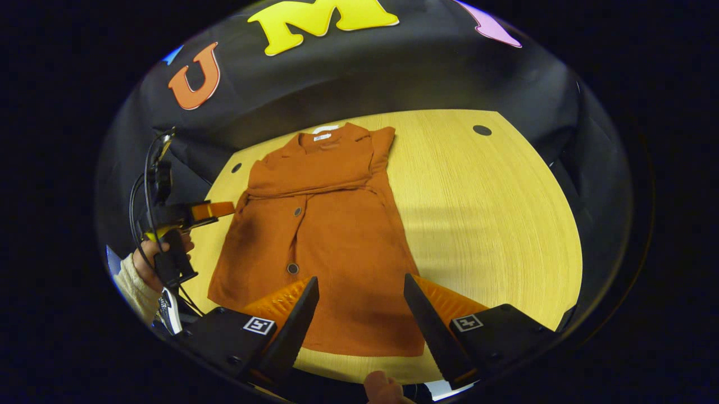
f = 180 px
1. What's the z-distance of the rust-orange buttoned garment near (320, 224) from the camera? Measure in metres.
Around 0.326 metres
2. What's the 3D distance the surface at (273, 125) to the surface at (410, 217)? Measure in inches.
Around 23.3 inches
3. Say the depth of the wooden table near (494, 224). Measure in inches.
Around 9.7 inches
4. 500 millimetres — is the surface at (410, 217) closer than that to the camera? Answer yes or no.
Yes
